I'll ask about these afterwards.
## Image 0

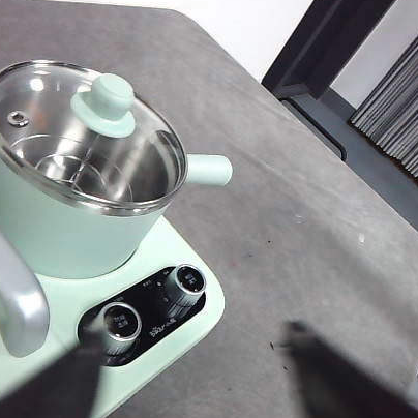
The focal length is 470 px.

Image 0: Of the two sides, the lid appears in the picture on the left.
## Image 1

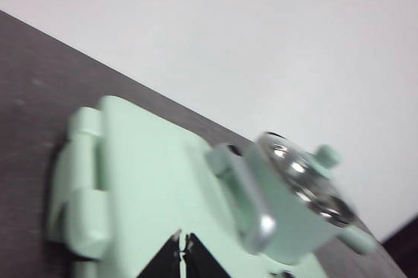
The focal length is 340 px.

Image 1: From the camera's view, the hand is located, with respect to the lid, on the left.
